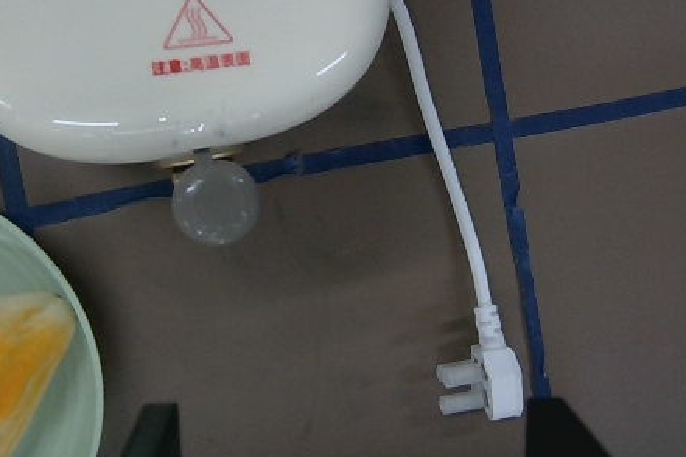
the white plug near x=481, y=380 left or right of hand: Right.
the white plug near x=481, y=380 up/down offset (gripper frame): 6.3 cm down.
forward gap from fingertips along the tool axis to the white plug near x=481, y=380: 18.9 cm.
